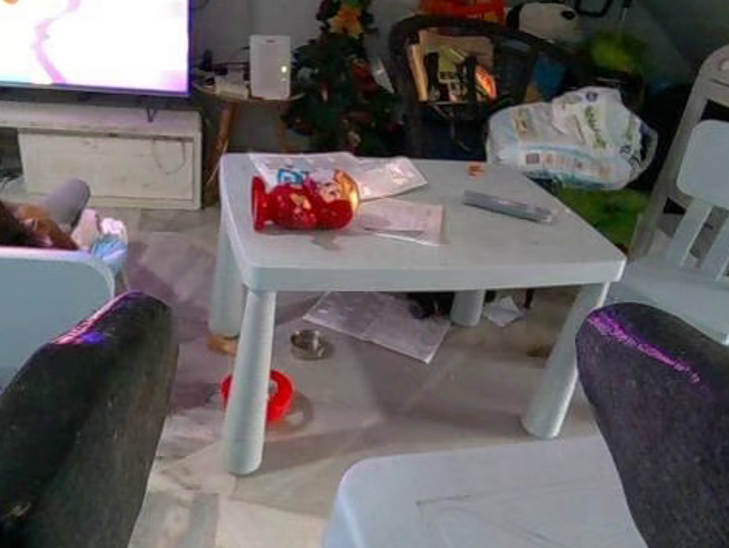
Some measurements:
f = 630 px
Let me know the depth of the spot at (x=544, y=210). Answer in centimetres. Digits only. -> 126.7
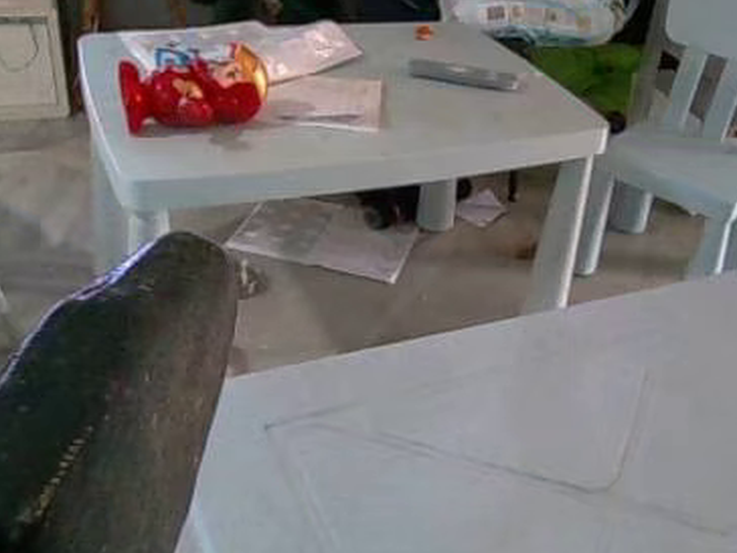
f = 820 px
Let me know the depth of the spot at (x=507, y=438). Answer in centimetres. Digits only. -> 29.4
